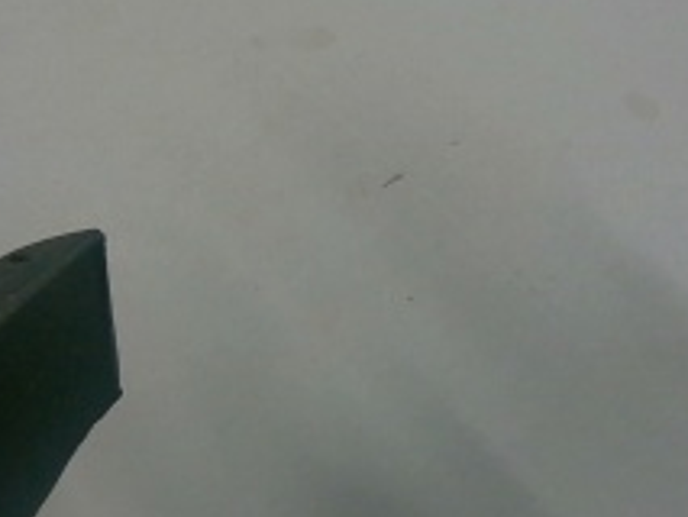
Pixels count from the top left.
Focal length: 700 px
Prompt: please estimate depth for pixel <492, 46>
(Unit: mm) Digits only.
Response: 196

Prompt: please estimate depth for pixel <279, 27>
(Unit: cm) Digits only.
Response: 19.8

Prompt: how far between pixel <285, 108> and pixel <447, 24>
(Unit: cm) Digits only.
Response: 5.5

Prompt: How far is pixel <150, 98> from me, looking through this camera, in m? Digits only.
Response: 0.188

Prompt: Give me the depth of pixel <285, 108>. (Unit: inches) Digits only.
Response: 7.3

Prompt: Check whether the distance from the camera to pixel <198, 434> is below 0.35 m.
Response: yes

